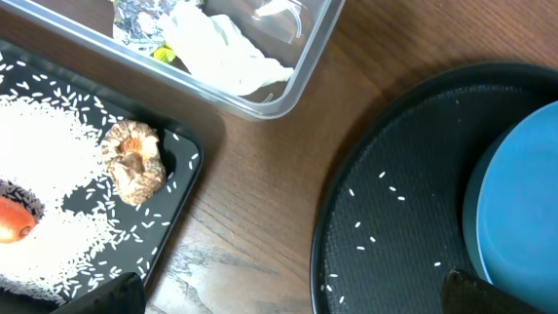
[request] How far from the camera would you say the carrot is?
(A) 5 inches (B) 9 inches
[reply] B
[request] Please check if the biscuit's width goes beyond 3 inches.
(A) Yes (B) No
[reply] B
